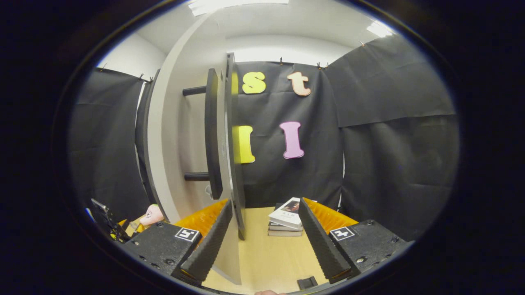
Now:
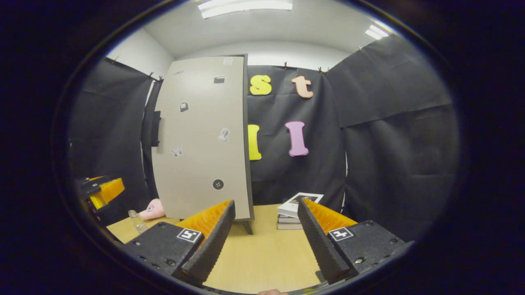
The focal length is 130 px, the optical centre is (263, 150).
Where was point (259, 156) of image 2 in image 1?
[252, 159]
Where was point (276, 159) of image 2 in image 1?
[270, 161]
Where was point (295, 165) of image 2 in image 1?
[290, 167]
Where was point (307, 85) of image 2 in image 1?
[304, 82]
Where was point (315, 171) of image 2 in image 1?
[310, 173]
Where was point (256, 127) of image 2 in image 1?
[250, 128]
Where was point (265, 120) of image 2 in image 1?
[259, 120]
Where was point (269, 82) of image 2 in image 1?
[263, 80]
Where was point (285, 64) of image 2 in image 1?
[281, 59]
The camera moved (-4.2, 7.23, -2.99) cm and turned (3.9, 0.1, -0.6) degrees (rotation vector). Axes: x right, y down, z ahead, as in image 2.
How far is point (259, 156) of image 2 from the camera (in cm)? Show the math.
In image 1: (252, 159)
Lens distortion: small
With the camera's turn undone = (252, 159) rotated by (-3.9, -0.1, 0.6) degrees = (252, 168)
Disparity in y = 168 - 156 = 12 px
Pixels from centre = 168 - 150 = 18 px
Depth = (focal length * move down - pixels from centre * move ahead) / disparity = (130 * 7.23 - 18 * (-2.99)) / 12 = (939.9 - (-53.82)) / 12 = 993.72 / 12 = 82.8 cm
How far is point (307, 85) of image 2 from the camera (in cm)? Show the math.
In image 1: (304, 82)
Lens distortion: too large to triangulate
Depth by eye: about 89.9 cm
